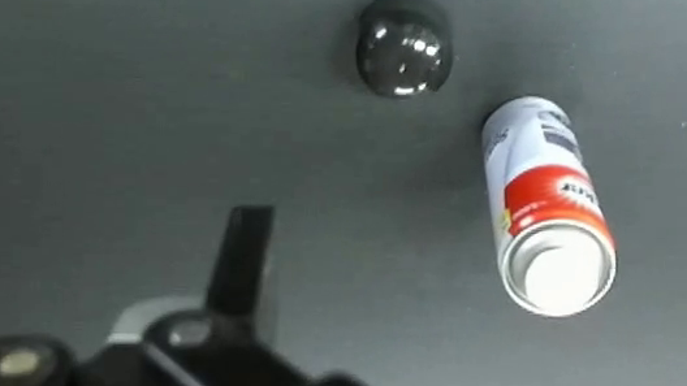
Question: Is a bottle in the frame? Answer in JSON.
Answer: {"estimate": true}

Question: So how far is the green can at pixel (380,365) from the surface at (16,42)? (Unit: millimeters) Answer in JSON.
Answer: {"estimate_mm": null}

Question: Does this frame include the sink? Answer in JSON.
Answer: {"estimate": false}

